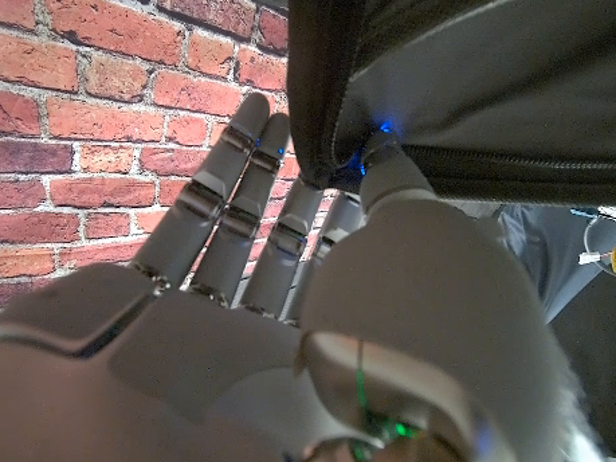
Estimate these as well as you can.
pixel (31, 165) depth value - 45.8 cm.
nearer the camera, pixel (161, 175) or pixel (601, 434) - Pixel (161, 175).
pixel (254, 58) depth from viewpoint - 61.0 cm.
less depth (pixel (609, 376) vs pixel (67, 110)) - Pixel (67, 110).
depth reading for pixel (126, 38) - 45.6 cm.
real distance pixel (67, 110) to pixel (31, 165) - 10.8 cm.
